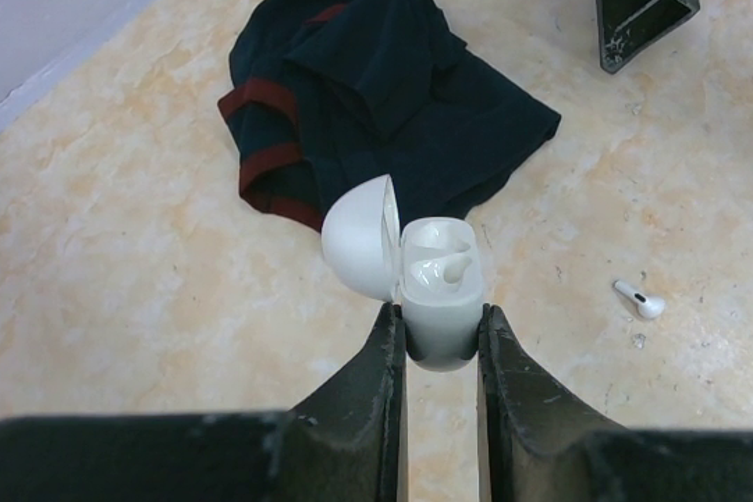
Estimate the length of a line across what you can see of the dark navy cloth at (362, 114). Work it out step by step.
Physical size ≈ 19.0 cm
Edge pixels: (270, 210), (448, 27)
Apparent size = √((448 − 270)² + (210 − 27)²) = 255 px
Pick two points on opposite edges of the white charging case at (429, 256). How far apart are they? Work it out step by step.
Physical size ≈ 2.7 cm
Edge pixels: (383, 299), (465, 223)
Apparent size = √((465 − 383)² + (299 − 223)²) = 112 px
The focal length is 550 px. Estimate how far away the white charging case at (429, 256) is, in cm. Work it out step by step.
Distance = focal length × physical size / apparent size = 550 × 2.7 / 112 = 13.3 cm
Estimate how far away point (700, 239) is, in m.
0.35
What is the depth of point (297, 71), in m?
0.38
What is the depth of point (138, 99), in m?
0.48
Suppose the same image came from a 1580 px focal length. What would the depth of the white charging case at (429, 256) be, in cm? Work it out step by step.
Distance = focal length × physical size / apparent size = 1580 × 2.7 / 112 = 38.1 cm
